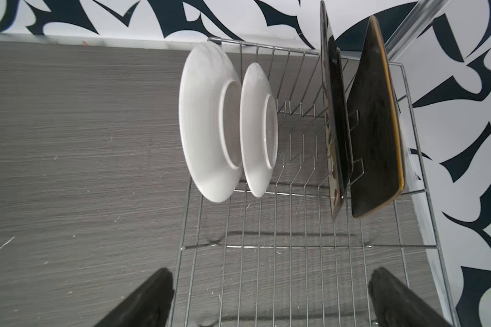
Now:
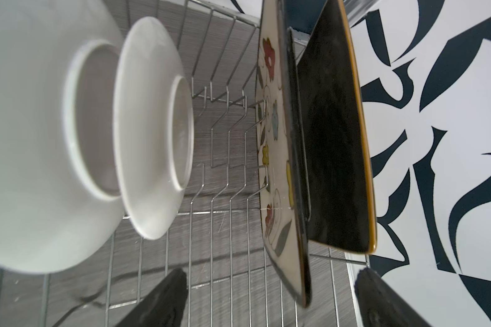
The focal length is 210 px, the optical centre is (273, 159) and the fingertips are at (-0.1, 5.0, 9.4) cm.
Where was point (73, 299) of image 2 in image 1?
[207, 240]
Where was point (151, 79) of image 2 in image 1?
[256, 95]
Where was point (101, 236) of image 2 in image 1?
[231, 188]
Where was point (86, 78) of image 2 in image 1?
[226, 98]
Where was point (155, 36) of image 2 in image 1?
[257, 74]
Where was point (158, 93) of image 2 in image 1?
[259, 105]
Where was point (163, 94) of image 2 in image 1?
[261, 105]
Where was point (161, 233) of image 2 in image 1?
[259, 191]
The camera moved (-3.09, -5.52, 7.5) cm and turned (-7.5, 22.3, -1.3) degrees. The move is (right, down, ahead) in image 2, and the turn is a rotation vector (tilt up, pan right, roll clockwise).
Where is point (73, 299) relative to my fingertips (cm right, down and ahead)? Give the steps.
In image 1: (207, 240)
Lens distortion: small
Corrected for the turn = (207, 240) rotated by (7.5, -22.3, 1.3) degrees = (103, 222)
Disparity in y = 222 − 299 = -77 px
Pixels from centre = 222 − 159 = 63 px
Depth = (focal length × move down − pixels from centre × move ahead) / disparity = (210 × (-5.52) − 63 × 7.5) / (-77) = (-1159.2 − 472.5) / (-77) = -1631.7 / (-77) = 21.2 cm
Right of the camera ≈ -20.3 cm
Down from the camera ≈ 13.3 cm
Offset = (right, down, depth) − fingertips = (-20.3, 13.3, 21.2) − (-0.1, 5.0, 9.4) = (-20.2, 8.3, 11.8) cm
Between the fingers? no
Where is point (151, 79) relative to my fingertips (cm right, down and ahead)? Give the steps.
In image 1: (256, 95)
Lens distortion: small
Corrected for the turn = (256, 95) rotated by (7.5, -22.3, 1.3) degrees = (165, 52)
Disparity in y = 52 − 79 = -27 px
Pixels from centre = 52 − 159 = -107 px
Depth = (focal length × move down − pixels from centre × move ahead) / disparity = (210 × (-5.52) − (-107) × 7.5) / (-27) = (-1159.2 − (-802.5)) / (-27) = -356.7 / (-27) = 13.2 cm
Right of the camera ≈ -7.6 cm
Down from the camera ≈ -4.7 cm
Offset = (right, down, depth) − fingertips = (-7.6, -4.7, 13.2) − (-0.1, 5.0, 9.4) = (-7.5, -9.7, 3.8) cm
Between the fingers? no
